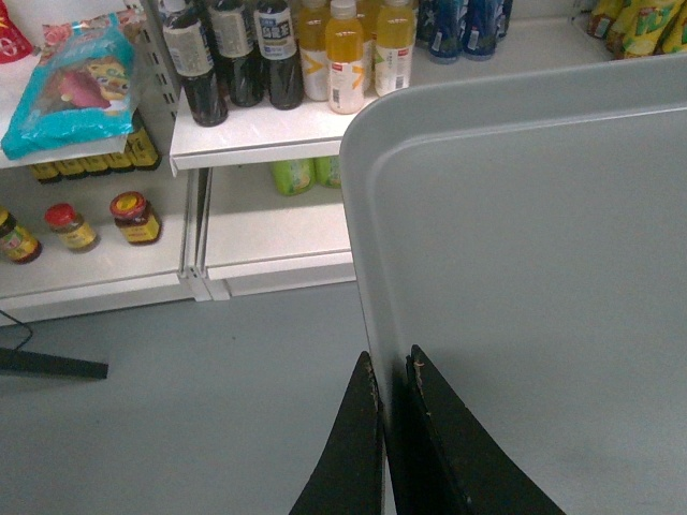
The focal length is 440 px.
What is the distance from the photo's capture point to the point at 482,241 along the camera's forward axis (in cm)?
12.4

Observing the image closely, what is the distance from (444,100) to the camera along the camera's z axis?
14.3 centimetres

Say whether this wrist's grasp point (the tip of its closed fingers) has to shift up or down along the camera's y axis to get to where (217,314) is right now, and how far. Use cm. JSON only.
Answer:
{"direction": "down", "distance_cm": 10.4}

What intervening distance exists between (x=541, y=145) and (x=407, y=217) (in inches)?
2.16

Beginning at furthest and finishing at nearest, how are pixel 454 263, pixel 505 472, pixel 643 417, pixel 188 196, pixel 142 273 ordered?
1. pixel 188 196
2. pixel 142 273
3. pixel 454 263
4. pixel 643 417
5. pixel 505 472

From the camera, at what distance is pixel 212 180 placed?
1.104 meters

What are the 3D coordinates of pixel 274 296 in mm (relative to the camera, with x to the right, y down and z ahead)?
(-190, 83, 1109)

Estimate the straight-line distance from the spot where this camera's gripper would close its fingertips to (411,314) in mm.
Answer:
19

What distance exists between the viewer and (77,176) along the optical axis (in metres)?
1.118

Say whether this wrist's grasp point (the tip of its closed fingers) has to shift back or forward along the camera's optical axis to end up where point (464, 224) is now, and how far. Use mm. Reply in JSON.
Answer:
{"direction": "forward", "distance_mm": 29}

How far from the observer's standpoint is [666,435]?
0.310ft

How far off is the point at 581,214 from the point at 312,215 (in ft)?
3.003

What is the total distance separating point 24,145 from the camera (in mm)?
681

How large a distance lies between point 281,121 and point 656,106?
730 mm

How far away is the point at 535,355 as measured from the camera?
105mm

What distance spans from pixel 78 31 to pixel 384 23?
2.001 feet

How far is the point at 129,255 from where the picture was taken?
96.7 cm

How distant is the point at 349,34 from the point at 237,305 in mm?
680

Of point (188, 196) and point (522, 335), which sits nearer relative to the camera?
point (522, 335)

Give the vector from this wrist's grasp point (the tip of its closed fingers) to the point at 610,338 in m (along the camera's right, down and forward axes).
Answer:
(0.056, -0.004, 0.006)

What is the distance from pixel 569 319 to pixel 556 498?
0.140 ft

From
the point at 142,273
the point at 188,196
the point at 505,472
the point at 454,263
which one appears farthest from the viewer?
the point at 188,196

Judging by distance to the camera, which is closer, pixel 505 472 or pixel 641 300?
pixel 505 472

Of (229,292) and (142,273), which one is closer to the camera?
(142,273)

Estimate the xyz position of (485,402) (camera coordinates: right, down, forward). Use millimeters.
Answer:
(32, 32, 100)

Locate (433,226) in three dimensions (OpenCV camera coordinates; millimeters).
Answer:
(25, -11, 130)

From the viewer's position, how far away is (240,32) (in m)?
0.733
